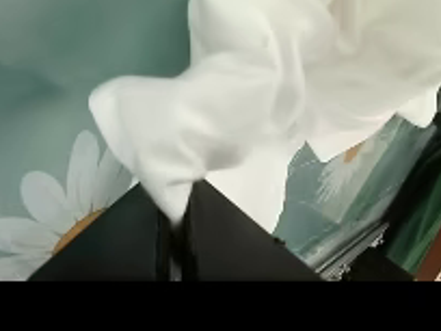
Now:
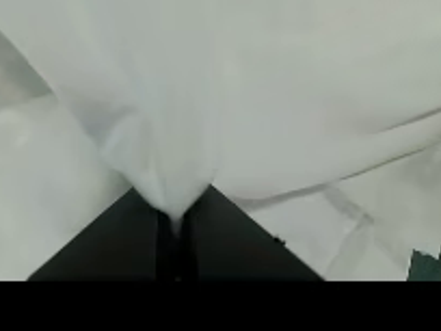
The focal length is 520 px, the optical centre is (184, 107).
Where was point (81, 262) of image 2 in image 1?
on the gripper
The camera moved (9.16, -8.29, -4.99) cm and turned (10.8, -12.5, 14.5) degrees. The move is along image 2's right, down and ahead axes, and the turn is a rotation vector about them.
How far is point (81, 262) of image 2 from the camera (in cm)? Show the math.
In image 1: it moves with the camera, so can't triangulate
Depth ≈ 11.5 cm
